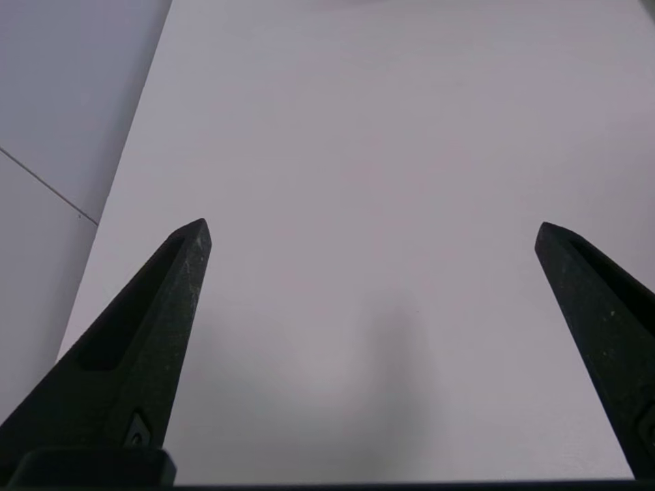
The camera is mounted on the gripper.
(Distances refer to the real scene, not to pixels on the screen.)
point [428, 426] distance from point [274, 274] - 12cm
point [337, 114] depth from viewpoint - 33cm
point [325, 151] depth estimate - 31cm
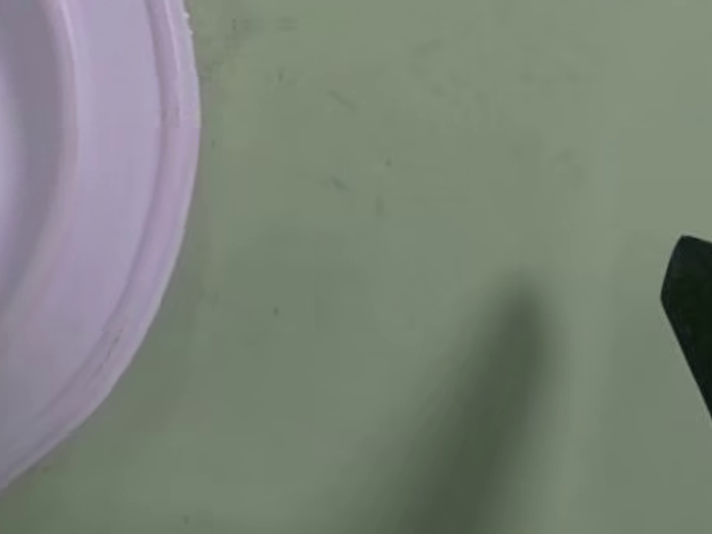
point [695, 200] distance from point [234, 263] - 7cm
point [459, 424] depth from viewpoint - 16cm
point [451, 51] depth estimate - 15cm
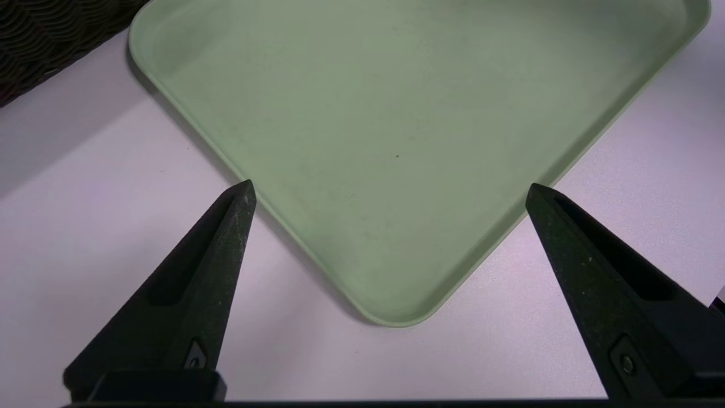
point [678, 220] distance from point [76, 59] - 43cm
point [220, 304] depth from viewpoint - 9cm
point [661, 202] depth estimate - 27cm
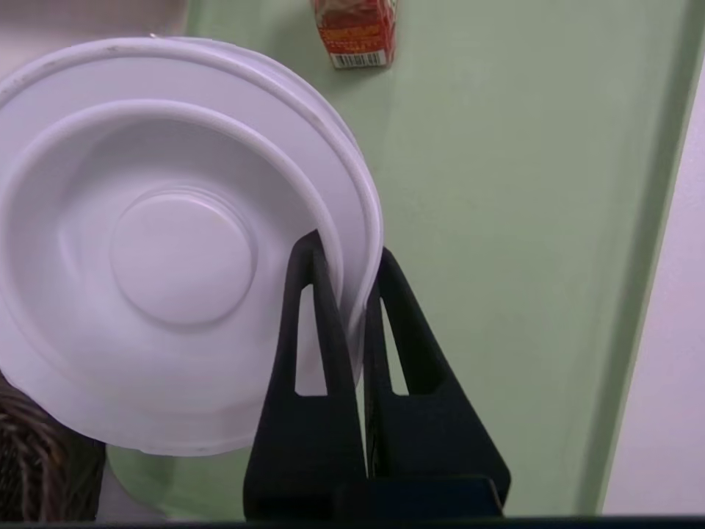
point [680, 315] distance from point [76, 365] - 28cm
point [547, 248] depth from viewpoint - 26cm
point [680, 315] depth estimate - 25cm
